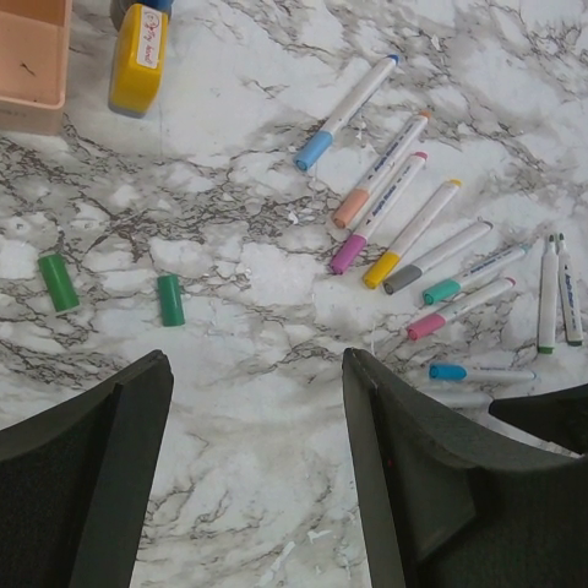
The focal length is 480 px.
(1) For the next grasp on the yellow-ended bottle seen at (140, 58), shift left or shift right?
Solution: left
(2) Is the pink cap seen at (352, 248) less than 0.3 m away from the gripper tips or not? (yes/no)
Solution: Yes
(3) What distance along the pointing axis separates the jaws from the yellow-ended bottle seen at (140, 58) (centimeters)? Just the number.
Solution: 15.9
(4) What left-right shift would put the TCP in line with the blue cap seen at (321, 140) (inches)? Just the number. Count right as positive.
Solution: +1.5
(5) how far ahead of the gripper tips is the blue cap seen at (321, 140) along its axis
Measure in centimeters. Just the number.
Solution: 21.3
